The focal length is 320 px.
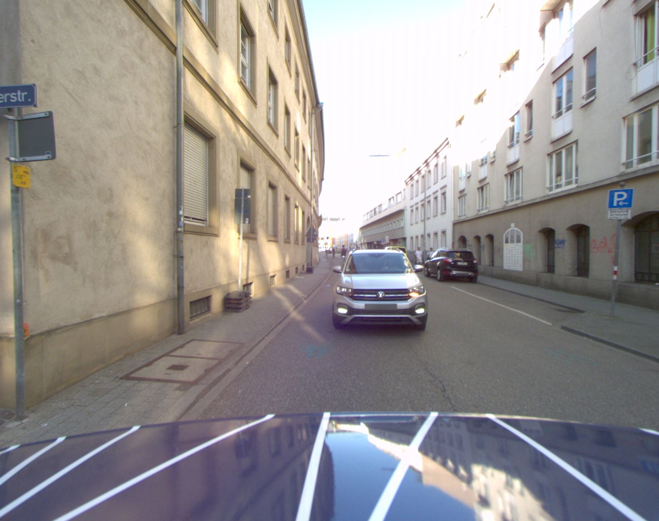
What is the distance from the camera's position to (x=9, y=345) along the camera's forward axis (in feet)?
9.32

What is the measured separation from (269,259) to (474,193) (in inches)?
560

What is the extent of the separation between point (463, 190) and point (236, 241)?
59.2 ft

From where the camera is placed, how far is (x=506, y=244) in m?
15.6

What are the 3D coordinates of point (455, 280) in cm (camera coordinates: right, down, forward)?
(698, 108, 1761)

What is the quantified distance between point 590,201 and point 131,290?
12.6 metres

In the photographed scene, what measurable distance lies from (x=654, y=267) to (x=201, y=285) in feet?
37.2

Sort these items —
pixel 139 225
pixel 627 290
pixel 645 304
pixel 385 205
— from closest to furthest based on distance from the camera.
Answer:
pixel 139 225, pixel 645 304, pixel 627 290, pixel 385 205

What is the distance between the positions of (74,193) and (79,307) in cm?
131

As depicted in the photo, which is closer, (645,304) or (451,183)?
(645,304)

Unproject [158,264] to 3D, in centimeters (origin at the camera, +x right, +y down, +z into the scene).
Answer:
(-276, 6, 511)

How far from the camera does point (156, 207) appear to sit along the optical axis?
502cm

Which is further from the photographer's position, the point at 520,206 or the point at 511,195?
the point at 511,195

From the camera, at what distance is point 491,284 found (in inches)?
602

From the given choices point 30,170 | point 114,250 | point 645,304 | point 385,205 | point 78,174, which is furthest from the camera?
point 385,205

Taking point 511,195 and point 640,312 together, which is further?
point 511,195

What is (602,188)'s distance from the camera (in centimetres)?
942

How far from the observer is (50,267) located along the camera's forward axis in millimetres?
3289

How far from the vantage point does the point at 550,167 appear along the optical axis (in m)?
12.2

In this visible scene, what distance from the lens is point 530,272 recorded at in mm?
13487

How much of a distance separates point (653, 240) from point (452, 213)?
1450 cm

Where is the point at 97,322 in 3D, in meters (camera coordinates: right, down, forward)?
(-2.87, 0.76, 3.92)

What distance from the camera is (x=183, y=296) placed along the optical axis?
19.3 feet
